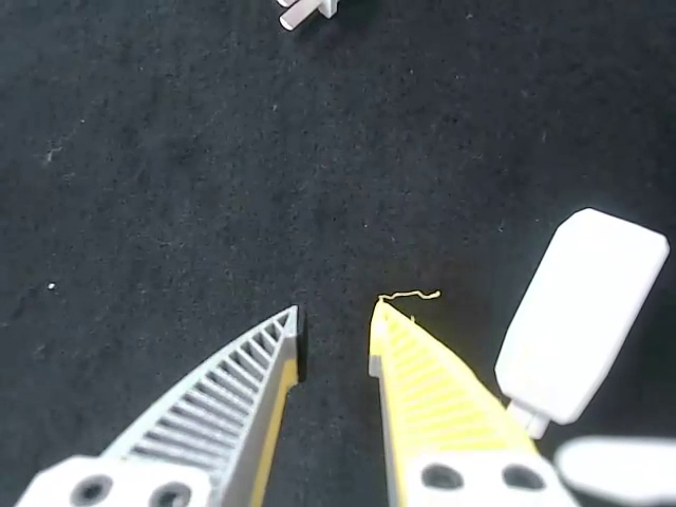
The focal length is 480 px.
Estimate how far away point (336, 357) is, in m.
0.147
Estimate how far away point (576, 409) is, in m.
0.111
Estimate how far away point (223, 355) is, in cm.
10.6
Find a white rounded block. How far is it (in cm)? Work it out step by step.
Position in the image: (579, 312)
Edge pixels: (529, 408), (623, 220)
Span in pixels = sqrt((623 - 529)^2 + (408 - 220)^2) = 210 px
Physical span ≈ 5.0 cm
Depth = focal length * physical span / span in pixels = 480 * 5.0 / 210 = 11.4 cm
